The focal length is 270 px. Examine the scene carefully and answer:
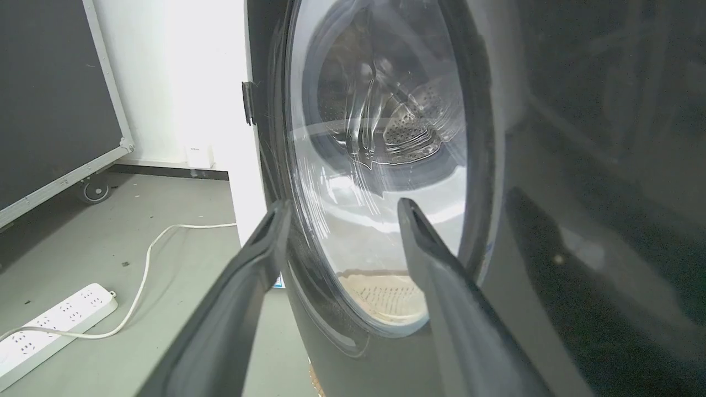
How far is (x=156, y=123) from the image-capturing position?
1024mm

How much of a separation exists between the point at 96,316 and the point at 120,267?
0.169 meters

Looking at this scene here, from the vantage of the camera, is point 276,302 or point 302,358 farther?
point 276,302

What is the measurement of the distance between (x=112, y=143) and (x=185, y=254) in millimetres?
538

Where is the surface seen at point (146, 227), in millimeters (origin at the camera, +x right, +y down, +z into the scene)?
(-666, 114, 864)

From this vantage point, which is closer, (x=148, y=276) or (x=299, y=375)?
(x=299, y=375)

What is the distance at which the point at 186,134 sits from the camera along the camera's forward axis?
1043 mm

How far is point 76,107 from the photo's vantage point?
2.573 feet

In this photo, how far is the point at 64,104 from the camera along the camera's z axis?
0.746 m

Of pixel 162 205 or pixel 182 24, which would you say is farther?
pixel 162 205

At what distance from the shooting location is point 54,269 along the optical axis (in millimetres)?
699

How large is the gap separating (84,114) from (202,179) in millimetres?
438

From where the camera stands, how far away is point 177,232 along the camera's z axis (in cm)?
85.6

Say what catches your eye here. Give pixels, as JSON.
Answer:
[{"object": "door", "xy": [578, 220]}]

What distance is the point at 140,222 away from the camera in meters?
0.887

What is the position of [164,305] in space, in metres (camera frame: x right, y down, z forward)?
(-0.446, 0.269, 0.631)

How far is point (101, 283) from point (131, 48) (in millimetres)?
765

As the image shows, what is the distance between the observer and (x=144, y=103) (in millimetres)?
981
